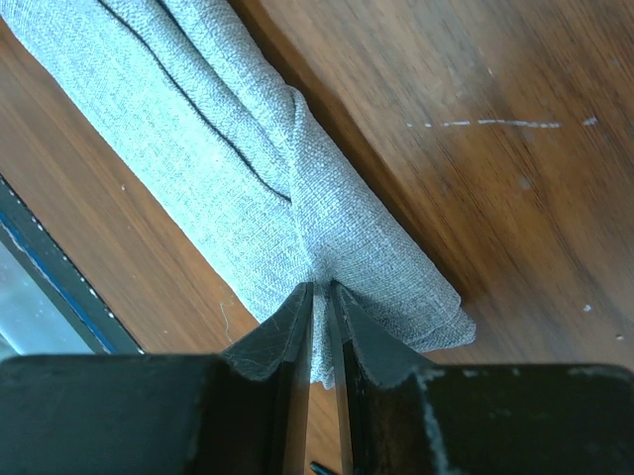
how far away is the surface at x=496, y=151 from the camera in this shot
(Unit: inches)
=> 4.0 inches
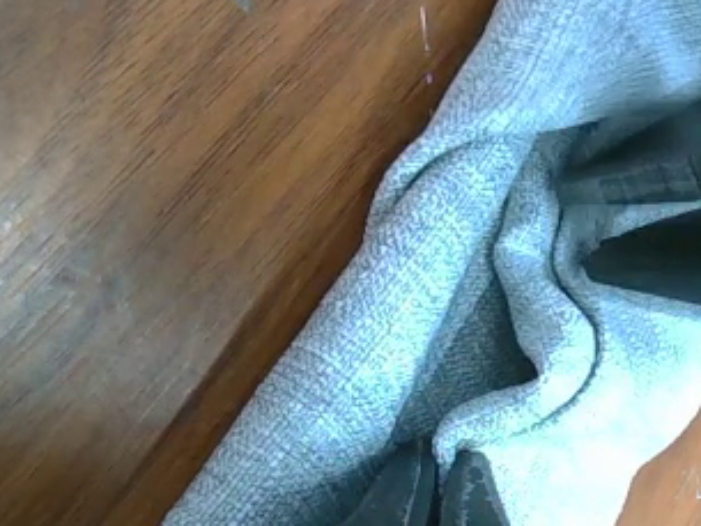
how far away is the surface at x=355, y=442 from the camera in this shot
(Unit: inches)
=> 4.9 inches
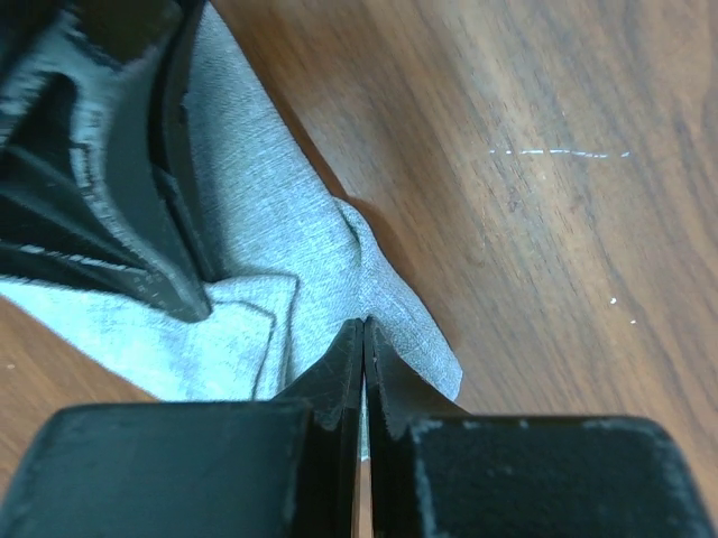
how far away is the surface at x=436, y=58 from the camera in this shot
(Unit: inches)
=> 5.5 inches
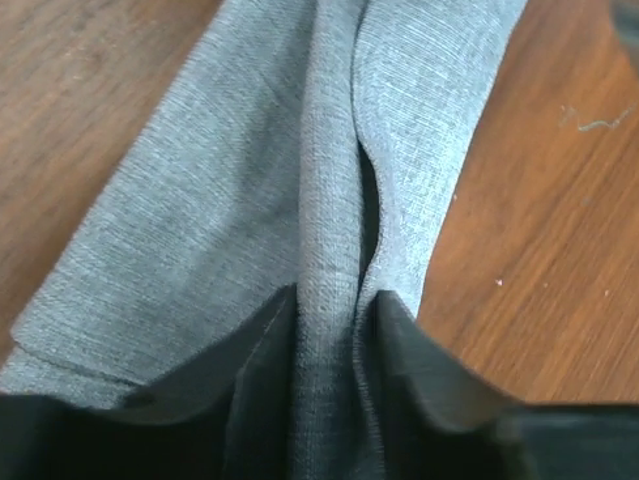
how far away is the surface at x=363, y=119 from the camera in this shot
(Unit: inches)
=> 6.1 inches
